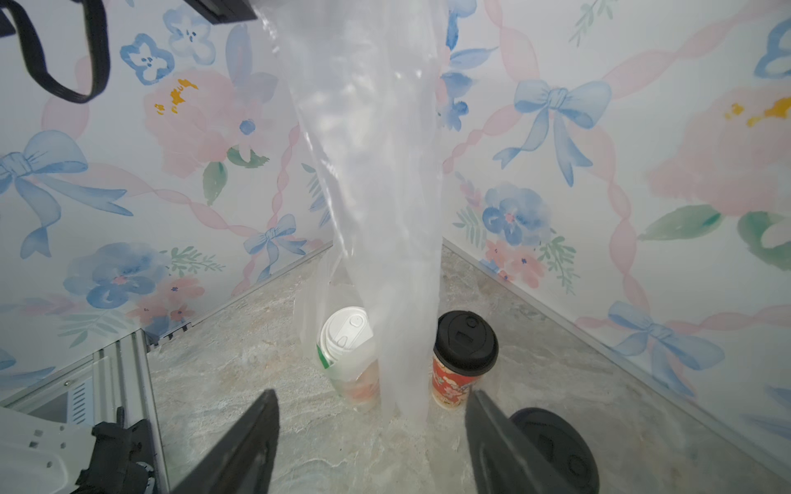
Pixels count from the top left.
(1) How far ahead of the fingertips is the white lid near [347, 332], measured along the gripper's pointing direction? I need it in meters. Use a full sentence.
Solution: Ignoring sideways offset, the white lid near [347, 332] is ahead of the fingertips along the approach axis by 0.237 meters.
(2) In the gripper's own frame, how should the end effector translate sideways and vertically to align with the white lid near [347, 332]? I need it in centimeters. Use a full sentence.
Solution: The alignment correction needed for the white lid near [347, 332] in the gripper's own frame is 4.6 centimeters left and 18.6 centimeters down.
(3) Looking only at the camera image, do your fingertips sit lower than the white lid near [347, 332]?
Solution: Yes.
